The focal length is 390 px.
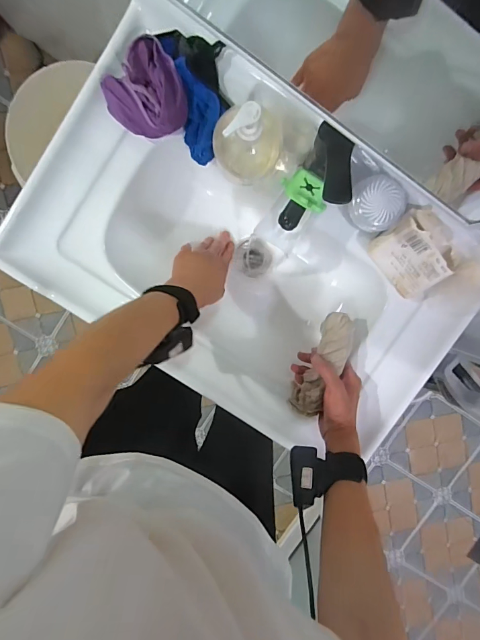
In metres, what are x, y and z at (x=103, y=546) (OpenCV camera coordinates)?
(-0.087, 0.145, 0.248)

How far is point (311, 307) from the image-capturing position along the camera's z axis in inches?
24.94

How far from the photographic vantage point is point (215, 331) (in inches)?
24.01

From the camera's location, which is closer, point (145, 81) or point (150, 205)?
point (145, 81)

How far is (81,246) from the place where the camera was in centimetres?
54.0

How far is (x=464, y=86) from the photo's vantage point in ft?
1.72

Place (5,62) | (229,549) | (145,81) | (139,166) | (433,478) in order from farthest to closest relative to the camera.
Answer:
(433,478), (5,62), (139,166), (145,81), (229,549)

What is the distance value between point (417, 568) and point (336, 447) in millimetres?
1353

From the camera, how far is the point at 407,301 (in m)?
0.56

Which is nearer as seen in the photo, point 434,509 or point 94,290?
point 94,290

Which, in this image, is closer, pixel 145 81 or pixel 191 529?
pixel 191 529

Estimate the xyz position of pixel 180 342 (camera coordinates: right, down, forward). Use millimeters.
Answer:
(-72, 28, 474)

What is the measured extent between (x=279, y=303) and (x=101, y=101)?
1.243 ft

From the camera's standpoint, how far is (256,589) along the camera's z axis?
291mm

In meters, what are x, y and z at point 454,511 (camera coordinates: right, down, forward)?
(0.810, 0.722, 1.435)

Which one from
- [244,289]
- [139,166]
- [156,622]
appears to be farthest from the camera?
[244,289]

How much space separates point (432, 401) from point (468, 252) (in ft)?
3.29

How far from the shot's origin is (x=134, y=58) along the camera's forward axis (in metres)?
0.47

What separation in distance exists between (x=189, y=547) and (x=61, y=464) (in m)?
0.13

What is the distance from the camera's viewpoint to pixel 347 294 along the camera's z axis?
1.983 ft

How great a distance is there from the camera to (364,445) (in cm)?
56.1

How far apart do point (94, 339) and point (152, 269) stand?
315mm

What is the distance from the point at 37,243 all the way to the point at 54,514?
0.41m
